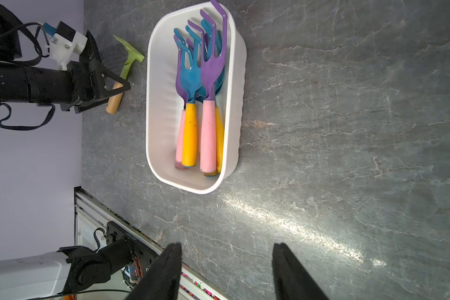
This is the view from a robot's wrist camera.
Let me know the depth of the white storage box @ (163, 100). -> about 33.5 cm
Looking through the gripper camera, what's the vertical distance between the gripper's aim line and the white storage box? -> 1.2 cm up
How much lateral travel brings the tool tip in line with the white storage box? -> 11.2 cm to the left
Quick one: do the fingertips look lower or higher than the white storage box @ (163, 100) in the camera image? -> lower
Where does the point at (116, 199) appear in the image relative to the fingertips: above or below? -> above
